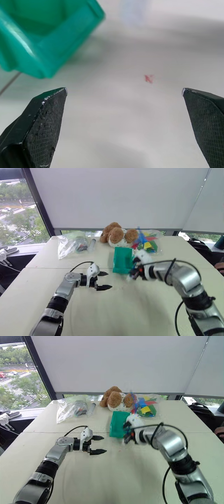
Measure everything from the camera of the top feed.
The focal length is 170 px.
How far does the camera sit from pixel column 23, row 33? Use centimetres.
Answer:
14
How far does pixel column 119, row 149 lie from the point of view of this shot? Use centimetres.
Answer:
13
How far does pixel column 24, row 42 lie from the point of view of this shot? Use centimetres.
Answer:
14
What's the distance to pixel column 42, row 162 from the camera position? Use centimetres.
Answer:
7
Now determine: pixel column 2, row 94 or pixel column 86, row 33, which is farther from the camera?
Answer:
pixel column 86, row 33
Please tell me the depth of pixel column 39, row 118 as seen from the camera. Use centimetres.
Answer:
6
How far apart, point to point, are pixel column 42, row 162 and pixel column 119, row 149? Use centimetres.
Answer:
7
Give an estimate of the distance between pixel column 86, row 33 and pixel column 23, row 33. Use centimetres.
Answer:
8
